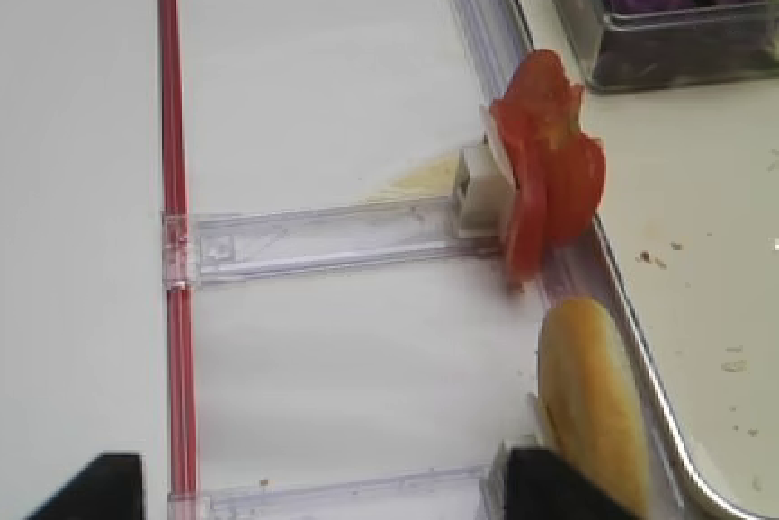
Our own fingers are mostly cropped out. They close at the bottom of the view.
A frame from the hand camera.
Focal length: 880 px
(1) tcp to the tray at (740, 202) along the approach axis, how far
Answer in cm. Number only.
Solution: 29.4
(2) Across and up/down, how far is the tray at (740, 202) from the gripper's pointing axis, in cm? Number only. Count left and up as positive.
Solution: [-19.5, -3.3]
